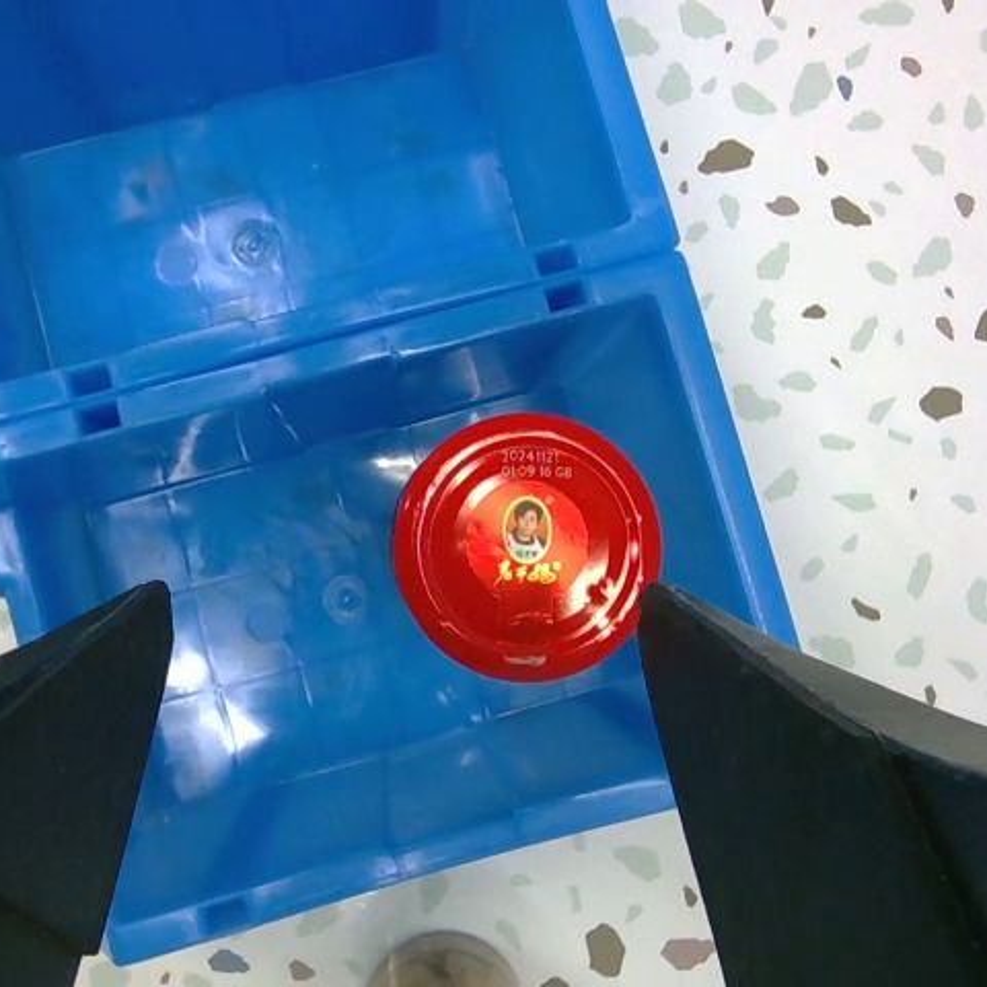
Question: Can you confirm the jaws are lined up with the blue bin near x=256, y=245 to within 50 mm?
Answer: No

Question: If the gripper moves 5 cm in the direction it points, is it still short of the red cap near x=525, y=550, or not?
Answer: No

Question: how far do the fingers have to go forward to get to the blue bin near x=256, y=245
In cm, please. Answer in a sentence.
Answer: Counting only the direction the gripper points, the blue bin near x=256, y=245 is ahead of the jaw tips by 21.7 cm.

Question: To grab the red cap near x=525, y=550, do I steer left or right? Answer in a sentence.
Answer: Compared with the jaws, the red cap near x=525, y=550 is off to the right.

